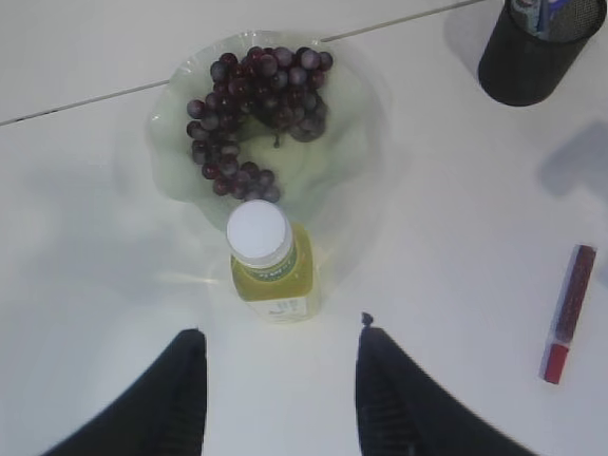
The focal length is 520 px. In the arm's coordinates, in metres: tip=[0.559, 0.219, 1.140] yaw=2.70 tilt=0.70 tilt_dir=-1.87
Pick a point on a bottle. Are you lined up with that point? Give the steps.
Bottle: pixel (271, 262)
Going straight down, the gripper lands at: (321, 396)
Error right in the image ≈ -0.025 m
Error up in the image ≈ 0.077 m
Image right, in the arm's axes = (cos(yaw), sin(yaw)) = (cos(2.70), sin(2.70)) = (-0.904, 0.427)
Image up, in the arm's axes = (-sin(yaw), cos(yaw)) = (-0.427, -0.904)
Move = error right · image right + error up · image up = -0.025 · (-0.904, 0.427) + 0.077 · (-0.427, -0.904) = (-0.010, -0.080) m
New position = tip + move = (0.559, 0.219) + (-0.010, -0.080) = (0.549, 0.139) m
Length of the move = √((-0.010)² + (-0.080)²) = 0.081 m
Lined up (within 0.02 m)? 0.081 ≥ 0.02, so no
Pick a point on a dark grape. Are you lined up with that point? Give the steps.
Dark grape: pixel (220, 70)
Going straight down, the gripper lands at: (321, 396)
Error right in the image ≈ -0.093 m
Error up in the image ≈ 0.304 m
Image right, in the arm's axes = (cos(yaw), sin(yaw)) = (cos(2.70), sin(2.70)) = (-0.904, 0.427)
Image up, in the arm's axes = (-sin(yaw), cos(yaw)) = (-0.427, -0.904)
Move = error right · image right + error up · image up = -0.093 · (-0.904, 0.427) + 0.304 · (-0.427, -0.904) = (-0.046, -0.315) m
New position = tip + move = (0.559, 0.219) + (-0.046, -0.315) = (0.513, -0.096) m
Length of the move = √((-0.046)² + (-0.315)²) = 0.318 m
Lined up (within 0.02 m)? 0.318 ≥ 0.02, so no
